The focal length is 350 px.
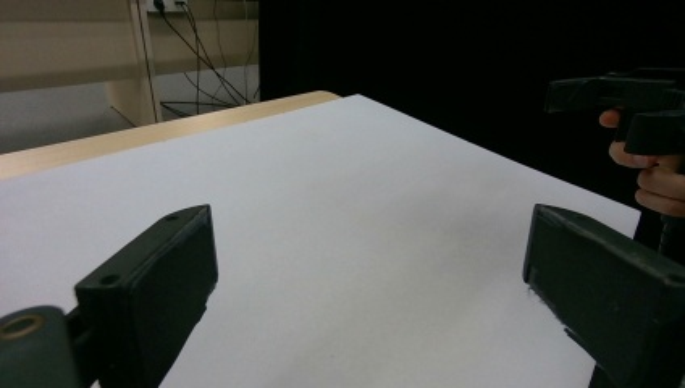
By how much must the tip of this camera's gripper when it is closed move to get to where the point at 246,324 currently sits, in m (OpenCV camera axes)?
(-0.082, 0.089, 0.148)

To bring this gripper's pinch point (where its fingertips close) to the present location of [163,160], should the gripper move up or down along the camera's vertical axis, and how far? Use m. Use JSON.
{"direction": "up", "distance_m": 0.048}

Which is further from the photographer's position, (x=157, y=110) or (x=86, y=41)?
(x=157, y=110)

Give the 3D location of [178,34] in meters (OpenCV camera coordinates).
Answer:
(-0.762, -0.741, 1.617)

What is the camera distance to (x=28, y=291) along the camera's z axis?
0.256 m

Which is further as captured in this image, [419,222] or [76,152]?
[76,152]

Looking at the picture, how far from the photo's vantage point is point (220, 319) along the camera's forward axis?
0.261 m

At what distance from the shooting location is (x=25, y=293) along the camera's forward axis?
0.834 feet

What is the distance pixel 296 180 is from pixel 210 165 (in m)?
0.108

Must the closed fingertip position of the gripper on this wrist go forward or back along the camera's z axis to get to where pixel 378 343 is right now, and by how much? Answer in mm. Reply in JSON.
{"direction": "forward", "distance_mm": 150}

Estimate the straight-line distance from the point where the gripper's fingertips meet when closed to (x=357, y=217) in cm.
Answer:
27.8

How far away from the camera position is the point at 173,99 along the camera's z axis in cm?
210.0

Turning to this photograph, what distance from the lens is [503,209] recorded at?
1.473 ft

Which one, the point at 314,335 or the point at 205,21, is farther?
the point at 205,21

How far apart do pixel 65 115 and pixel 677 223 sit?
2.480 meters

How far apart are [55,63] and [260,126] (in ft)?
4.342

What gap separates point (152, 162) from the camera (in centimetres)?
42.2

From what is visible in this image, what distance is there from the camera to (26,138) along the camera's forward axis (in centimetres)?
167.8

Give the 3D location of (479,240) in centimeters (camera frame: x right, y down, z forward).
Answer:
(15.1, 5.1, 38.8)

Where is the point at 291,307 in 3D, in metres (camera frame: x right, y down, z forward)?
(-0.041, 0.090, 0.279)

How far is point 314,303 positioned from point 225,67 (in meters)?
1.866

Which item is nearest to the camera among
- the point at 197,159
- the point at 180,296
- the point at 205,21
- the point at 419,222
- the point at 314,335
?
the point at 180,296

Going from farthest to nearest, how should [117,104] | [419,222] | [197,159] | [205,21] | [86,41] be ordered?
[117,104]
[205,21]
[86,41]
[197,159]
[419,222]

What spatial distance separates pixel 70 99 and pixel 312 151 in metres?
2.303

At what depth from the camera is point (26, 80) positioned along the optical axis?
1306mm

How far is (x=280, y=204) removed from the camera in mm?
389

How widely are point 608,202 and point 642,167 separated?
0.291 m
